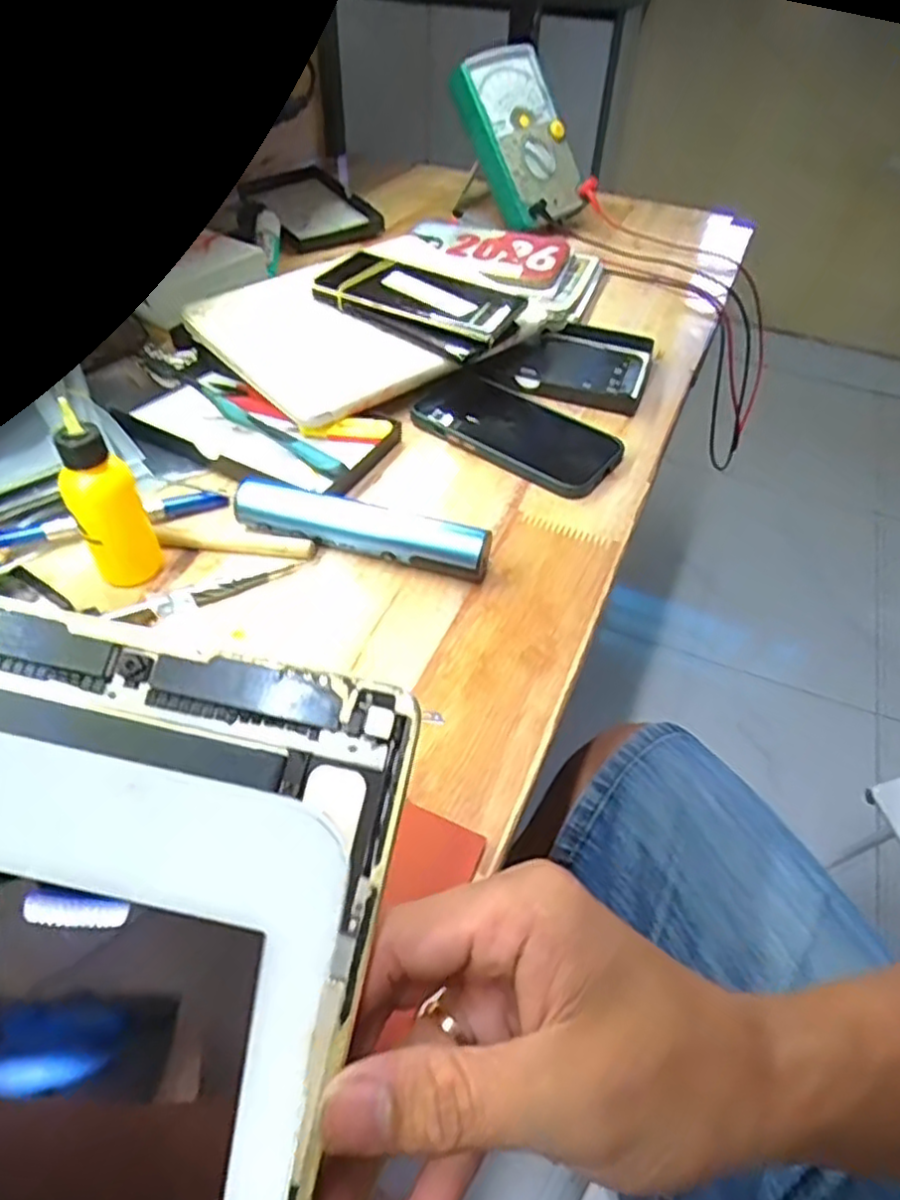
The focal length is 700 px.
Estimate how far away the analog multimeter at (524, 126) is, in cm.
74.8
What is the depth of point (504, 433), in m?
0.497
